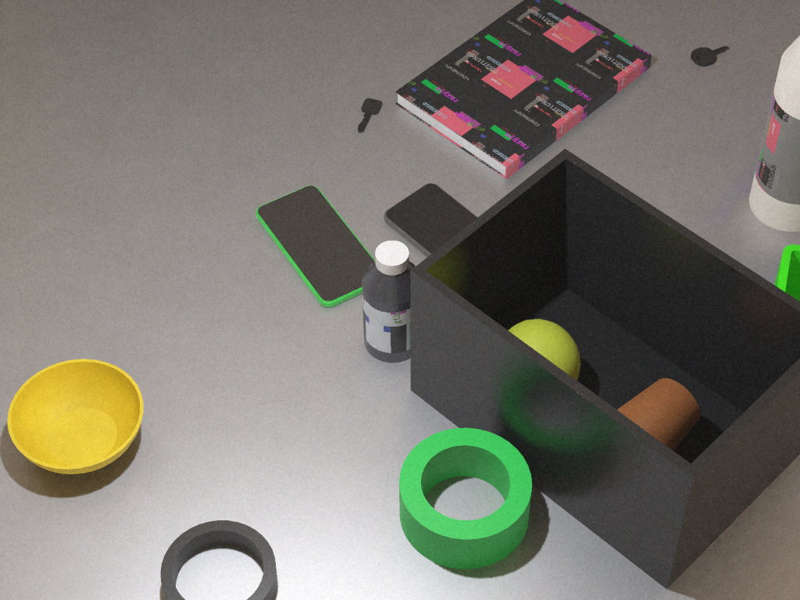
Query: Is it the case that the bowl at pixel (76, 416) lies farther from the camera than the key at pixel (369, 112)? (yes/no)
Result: No.
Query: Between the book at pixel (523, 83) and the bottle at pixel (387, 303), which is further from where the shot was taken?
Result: The book.
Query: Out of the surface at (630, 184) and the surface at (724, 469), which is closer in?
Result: The surface at (724, 469).
